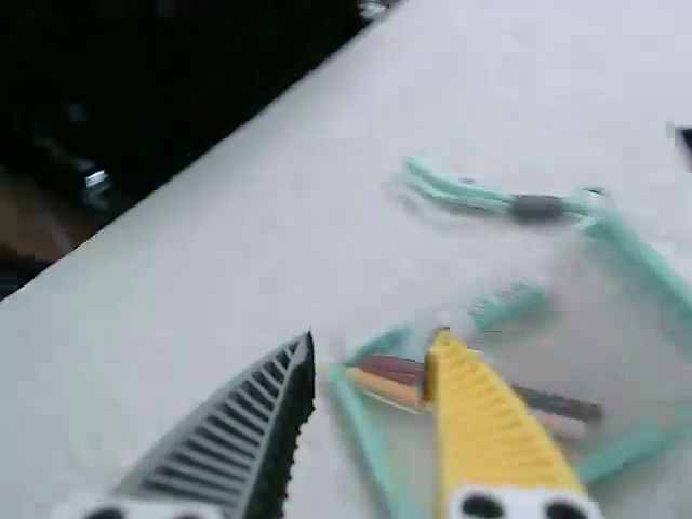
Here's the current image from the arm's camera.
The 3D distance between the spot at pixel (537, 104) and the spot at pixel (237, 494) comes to 39.5 cm.
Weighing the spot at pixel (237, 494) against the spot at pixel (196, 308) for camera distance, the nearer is the spot at pixel (237, 494).
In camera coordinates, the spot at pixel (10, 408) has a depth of 40.6 cm.
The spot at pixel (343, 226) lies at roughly 39.6 cm from the camera.
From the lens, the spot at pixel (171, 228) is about 45.2 cm away.
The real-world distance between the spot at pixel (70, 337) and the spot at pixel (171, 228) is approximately 12.6 cm.
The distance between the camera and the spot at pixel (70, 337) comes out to 42.3 cm.
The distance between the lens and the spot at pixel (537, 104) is 39.7 cm.
